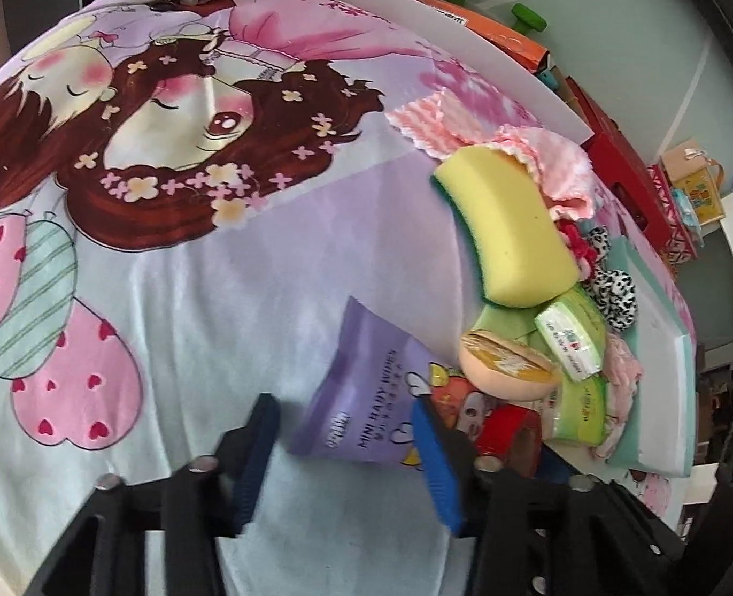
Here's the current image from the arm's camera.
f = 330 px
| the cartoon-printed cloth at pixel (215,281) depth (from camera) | 4.8 inches. |
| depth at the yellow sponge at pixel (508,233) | 6.1 inches. |
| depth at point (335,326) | 5.3 inches. |
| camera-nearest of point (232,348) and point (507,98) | Point (232,348). |
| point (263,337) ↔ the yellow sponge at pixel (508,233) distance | 5.0 inches. |
